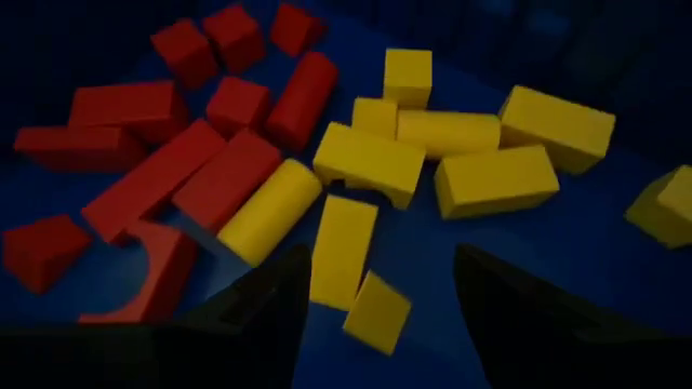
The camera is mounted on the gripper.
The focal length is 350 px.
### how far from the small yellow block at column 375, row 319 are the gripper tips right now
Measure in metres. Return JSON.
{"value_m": 0.090}

